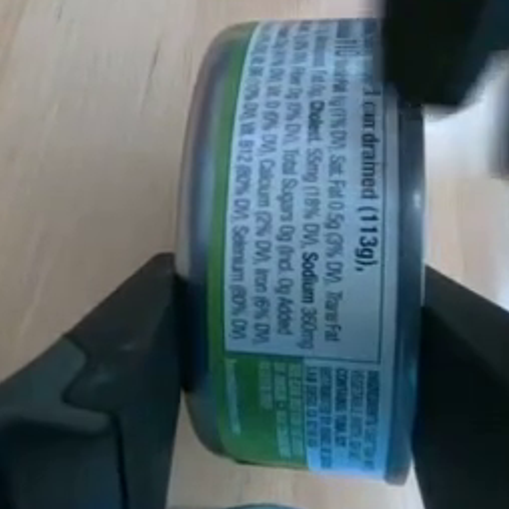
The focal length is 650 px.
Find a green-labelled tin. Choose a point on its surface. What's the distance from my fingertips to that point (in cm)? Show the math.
Where the fingertips would meet: at (273, 294), depth ≈ 10.9 cm
Green-labelled tin: at (303, 245), depth ≈ 8.9 cm
Ahead = object depth - fingertip depth = 8.9 - 10.9 = -2.0 cm
Right of the fingertips ≈ 0.2 cm
Down from the fingertips ≈ -1.0 cm
Total distance = √(ahead² + right² + down²) = √((-2.0)² + 0.2² + (-1.0)²) = 2.2 cm
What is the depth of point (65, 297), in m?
0.126
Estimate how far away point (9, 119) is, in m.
0.130
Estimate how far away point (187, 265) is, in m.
0.093
